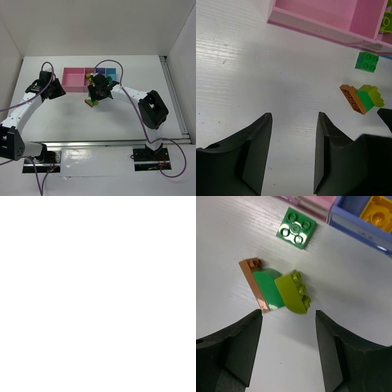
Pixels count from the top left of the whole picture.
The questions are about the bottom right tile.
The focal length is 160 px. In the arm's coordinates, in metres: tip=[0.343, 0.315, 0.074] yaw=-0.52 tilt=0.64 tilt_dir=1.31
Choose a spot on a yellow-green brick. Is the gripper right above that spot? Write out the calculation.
Yellow-green brick: pixel (292, 294)
Where the gripper would land: (293, 304)
Gap right in the picture ≈ -0.002 m
Gap up in the picture ≈ 0.012 m
Picture right, in the arm's axes = (cos(yaw), sin(yaw)) = (cos(-0.52), sin(-0.52)) = (0.868, -0.497)
Picture up, in the arm's axes = (-sin(yaw), cos(yaw)) = (0.497, 0.868)
Move = gap right × picture right + gap up × picture up = -0.002 × (0.868, -0.497) + 0.012 × (0.497, 0.868) = (0.004, 0.011) m
Target = tip + move = (0.343, 0.315) + (0.004, 0.011) = (0.347, 0.326) m
Distance to move = √(0.004² + 0.011²) = 0.012 m
Lined up (within 0.02 m)? 0.012 < 0.02, so yes
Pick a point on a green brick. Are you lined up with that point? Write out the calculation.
Green brick: pixel (268, 289)
Where the gripper would land: (293, 304)
Gap right in the picture ≈ -0.029 m
Gap up in the picture ≈ 0.016 m
Picture right, in the arm's axes = (cos(yaw), sin(yaw)) = (cos(-0.52), sin(-0.52)) = (0.868, -0.497)
Picture up, in the arm's axes = (-sin(yaw), cos(yaw)) = (0.497, 0.868)
Move = gap right × picture right + gap up × picture up = -0.029 × (0.868, -0.497) + 0.016 × (0.497, 0.868) = (-0.017, 0.028) m
Target = tip + move = (0.343, 0.315) + (-0.017, 0.028) = (0.326, 0.343) m
Distance to move = √((-0.017)² + 0.028²) = 0.033 m
Lined up (within 0.02 m)? 0.033 ≥ 0.02, so no
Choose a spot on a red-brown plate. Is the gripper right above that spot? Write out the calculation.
Red-brown plate: pixel (252, 283)
Where the gripper would land: (293, 304)
Gap right in the picture ≈ -0.047 m
Gap up in the picture ≈ 0.022 m
Picture right, in the arm's axes = (cos(yaw), sin(yaw)) = (cos(-0.52), sin(-0.52)) = (0.868, -0.497)
Picture up, in the arm's axes = (-sin(yaw), cos(yaw)) = (0.497, 0.868)
Move = gap right × picture right + gap up × picture up = -0.047 × (0.868, -0.497) + 0.022 × (0.497, 0.868) = (-0.030, 0.042) m
Target = tip + move = (0.343, 0.315) + (-0.030, 0.042) = (0.313, 0.357) m
Distance to move = √((-0.030)² + 0.042²) = 0.052 m
Lined up (within 0.02 m)? 0.052 ≥ 0.02, so no
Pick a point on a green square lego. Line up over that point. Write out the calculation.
Green square lego: pixel (295, 228)
Where the gripper would land: (293, 304)
Gap right in the picture ≈ 0.000 m
Gap up in the picture ≈ 0.079 m
Picture right, in the arm's axes = (cos(yaw), sin(yaw)) = (cos(-0.52), sin(-0.52)) = (0.868, -0.497)
Picture up, in the arm's axes = (-sin(yaw), cos(yaw)) = (0.497, 0.868)
Move = gap right × picture right + gap up × picture up = 0.000 × (0.868, -0.497) + 0.079 × (0.497, 0.868) = (0.039, 0.069) m
Target = tip + move = (0.343, 0.315) + (0.039, 0.069) = (0.382, 0.384) m
Distance to move = √(0.039² + 0.069²) = 0.079 m
Lined up before moving (within 0.02 m)? 0.079 ≥ 0.02, so no
